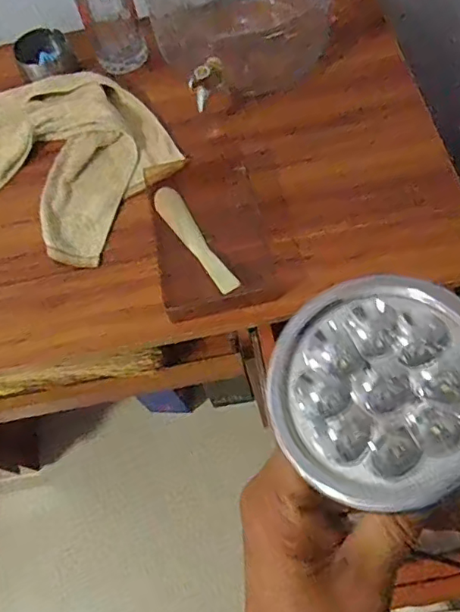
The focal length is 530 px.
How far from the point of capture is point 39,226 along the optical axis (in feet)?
2.241

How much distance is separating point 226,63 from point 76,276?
1.119 feet

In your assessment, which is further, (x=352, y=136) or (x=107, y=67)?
(x=107, y=67)

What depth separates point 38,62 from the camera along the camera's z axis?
2.532ft

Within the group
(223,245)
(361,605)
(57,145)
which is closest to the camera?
(361,605)

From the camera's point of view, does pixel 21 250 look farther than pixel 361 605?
Yes

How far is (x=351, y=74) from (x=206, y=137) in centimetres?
20.7

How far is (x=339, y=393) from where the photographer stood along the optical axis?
0.572 feet

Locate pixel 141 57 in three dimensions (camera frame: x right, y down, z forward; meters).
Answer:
(-0.131, -0.368, 0.782)

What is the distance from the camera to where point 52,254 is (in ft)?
2.218

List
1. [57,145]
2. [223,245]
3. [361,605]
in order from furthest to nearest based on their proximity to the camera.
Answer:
[57,145], [223,245], [361,605]

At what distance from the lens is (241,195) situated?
679 millimetres

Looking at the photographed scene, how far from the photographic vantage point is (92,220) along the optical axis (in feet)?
2.264

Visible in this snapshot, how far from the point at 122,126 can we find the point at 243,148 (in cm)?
17.7

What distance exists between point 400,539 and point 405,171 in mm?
534

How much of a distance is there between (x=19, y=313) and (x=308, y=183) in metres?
0.403

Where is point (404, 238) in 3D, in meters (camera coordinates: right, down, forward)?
(0.213, -0.083, 0.646)

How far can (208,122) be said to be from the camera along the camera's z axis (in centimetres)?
73.1

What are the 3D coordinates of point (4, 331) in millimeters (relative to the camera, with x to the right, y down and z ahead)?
(-288, 32, 688)

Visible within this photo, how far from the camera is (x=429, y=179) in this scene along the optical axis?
2.125 feet

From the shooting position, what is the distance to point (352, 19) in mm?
772

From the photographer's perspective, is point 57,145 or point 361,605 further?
point 57,145

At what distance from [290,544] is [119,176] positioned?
587 mm
